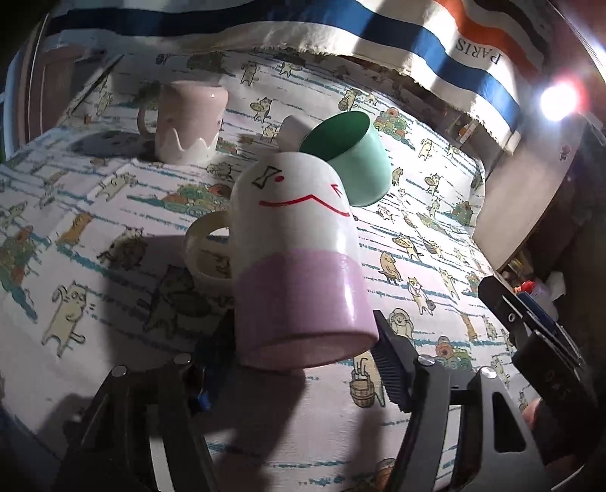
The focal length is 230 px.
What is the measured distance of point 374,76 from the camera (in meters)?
0.442

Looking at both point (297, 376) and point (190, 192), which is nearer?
point (297, 376)

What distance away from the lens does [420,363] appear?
70mm

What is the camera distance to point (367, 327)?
0.081m

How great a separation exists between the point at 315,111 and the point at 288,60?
159 mm

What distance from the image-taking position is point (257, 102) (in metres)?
0.364

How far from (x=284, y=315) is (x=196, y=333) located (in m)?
0.070

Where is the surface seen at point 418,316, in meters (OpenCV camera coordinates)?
(0.105, 0.057, 0.186)

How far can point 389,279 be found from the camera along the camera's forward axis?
0.685 feet

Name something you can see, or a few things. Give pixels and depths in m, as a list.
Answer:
- handle (206, 253): 0.155 m
- green cup (349, 162): 0.202 m
- pink mug (189, 125): 0.198 m

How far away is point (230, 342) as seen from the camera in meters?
0.088

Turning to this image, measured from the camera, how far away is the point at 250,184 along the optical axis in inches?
4.58

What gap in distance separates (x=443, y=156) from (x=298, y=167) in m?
0.472

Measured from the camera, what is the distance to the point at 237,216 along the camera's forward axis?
113 millimetres

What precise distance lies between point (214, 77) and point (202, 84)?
201mm

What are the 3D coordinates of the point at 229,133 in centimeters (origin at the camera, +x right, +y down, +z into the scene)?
(-12.3, -20.3, 34.6)

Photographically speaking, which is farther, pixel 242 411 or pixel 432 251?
pixel 432 251

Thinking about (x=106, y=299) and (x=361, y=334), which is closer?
(x=361, y=334)
